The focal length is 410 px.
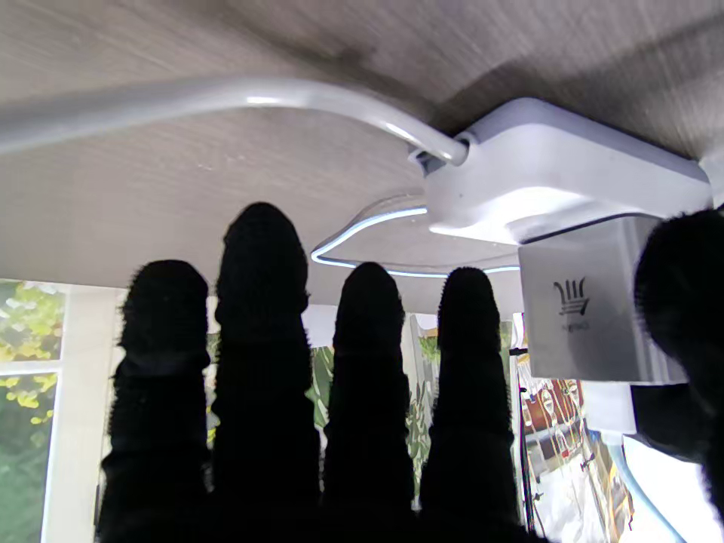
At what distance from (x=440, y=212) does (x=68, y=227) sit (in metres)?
0.206

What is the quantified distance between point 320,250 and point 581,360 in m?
0.171

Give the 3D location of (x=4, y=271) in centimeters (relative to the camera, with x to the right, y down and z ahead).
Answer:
(-29.3, 0.0, 31.2)

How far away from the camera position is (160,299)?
2.97 inches

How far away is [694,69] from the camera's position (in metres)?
0.105

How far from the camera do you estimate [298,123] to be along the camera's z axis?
0.124 m

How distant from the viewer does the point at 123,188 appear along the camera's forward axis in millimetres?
168

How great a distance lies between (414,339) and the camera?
94.1 cm

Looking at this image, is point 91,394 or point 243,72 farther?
point 91,394

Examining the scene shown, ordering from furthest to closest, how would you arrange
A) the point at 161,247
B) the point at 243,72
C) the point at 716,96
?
the point at 161,247
the point at 716,96
the point at 243,72

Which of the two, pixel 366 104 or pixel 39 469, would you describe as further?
pixel 39 469

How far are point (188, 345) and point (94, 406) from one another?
41.4 cm

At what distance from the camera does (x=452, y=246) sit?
0.968ft

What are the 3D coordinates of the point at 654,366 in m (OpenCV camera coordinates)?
(0.083, 0.027, 0.125)

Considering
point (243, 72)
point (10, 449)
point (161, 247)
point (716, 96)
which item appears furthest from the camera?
point (10, 449)

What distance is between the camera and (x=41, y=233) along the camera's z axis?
223 millimetres

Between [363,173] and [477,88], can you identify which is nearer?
[477,88]

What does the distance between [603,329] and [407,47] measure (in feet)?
0.341

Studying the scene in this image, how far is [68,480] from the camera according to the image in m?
0.372

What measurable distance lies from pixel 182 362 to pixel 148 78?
7.1 cm

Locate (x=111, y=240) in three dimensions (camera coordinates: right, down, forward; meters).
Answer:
(-0.155, -0.020, 0.243)

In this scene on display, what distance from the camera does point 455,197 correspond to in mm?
126

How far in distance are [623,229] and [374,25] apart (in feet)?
0.329
